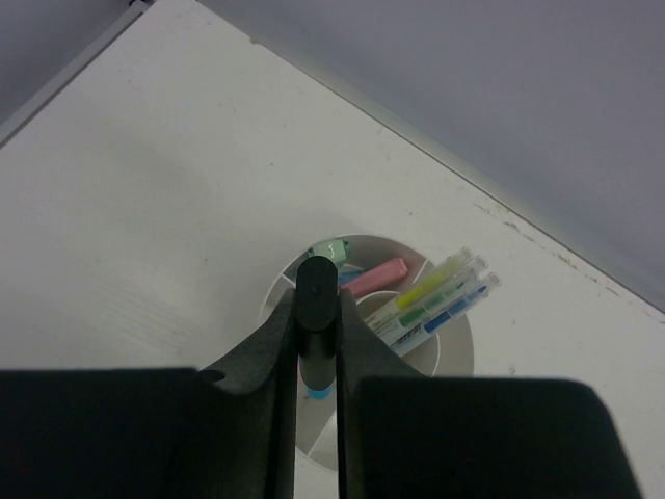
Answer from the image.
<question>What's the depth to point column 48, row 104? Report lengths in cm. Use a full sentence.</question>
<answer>From the viewpoint of this photo, point column 48, row 104 is 32.1 cm away.</answer>
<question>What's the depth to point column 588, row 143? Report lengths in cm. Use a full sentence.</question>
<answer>From the viewpoint of this photo, point column 588, row 143 is 38.2 cm away.</answer>
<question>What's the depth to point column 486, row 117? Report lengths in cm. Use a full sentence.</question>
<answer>From the viewpoint of this photo, point column 486, row 117 is 40.7 cm away.</answer>
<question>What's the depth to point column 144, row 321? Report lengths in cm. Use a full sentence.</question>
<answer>From the viewpoint of this photo, point column 144, row 321 is 29.7 cm away.</answer>
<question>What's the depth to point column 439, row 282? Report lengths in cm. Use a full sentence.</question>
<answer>From the viewpoint of this photo, point column 439, row 282 is 21.2 cm away.</answer>
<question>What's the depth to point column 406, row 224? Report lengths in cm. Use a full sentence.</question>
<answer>From the viewpoint of this photo, point column 406, row 224 is 39.6 cm away.</answer>
